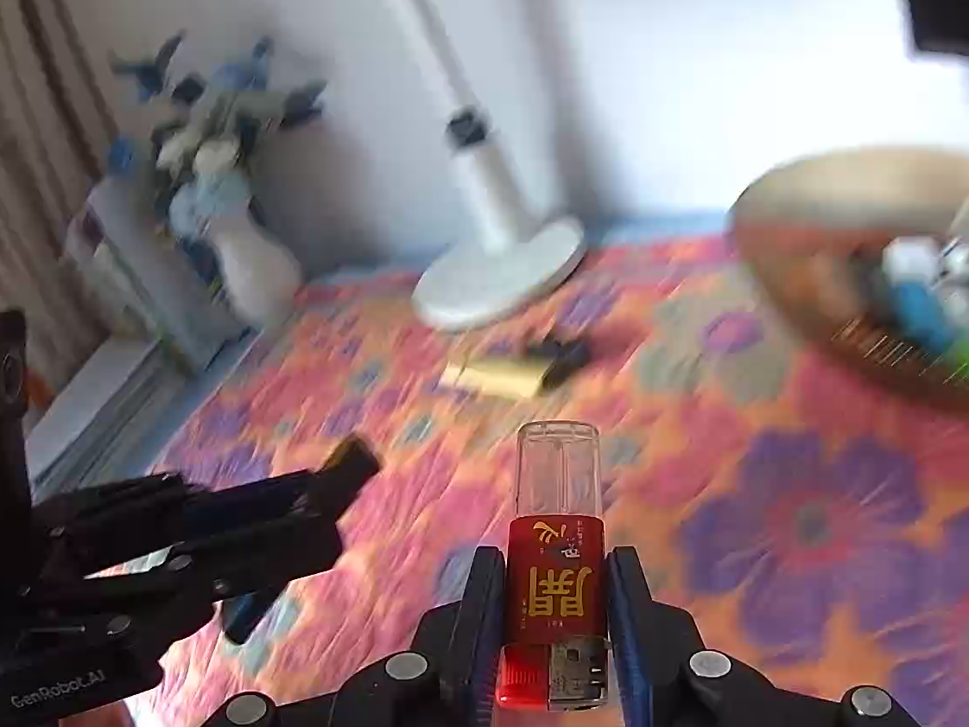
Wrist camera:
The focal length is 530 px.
- the lighter width, estimated (cm): 2.2
- the lighter z-depth (cm): 10.5
- the white vase camera range (cm): 54.7
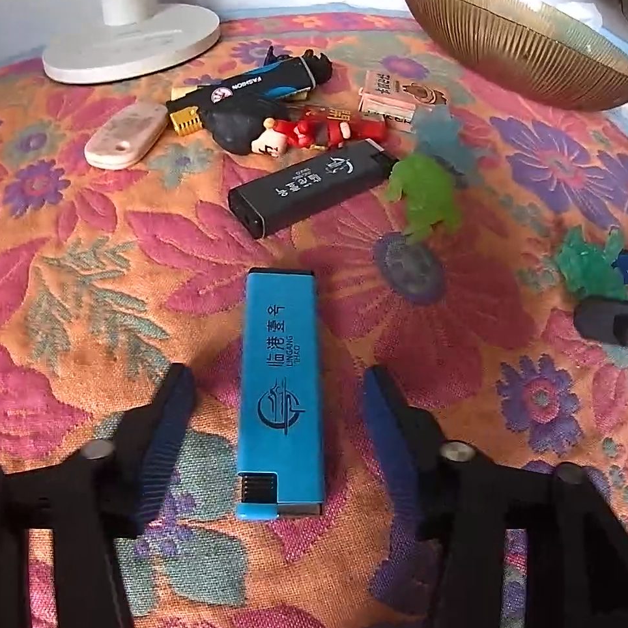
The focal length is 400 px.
- the blue lighter width, estimated (cm): 2.3
- the blue lighter z-depth (cm): 11.1
- the bowl located at column 524, row 45 camera range (cm): 20.1
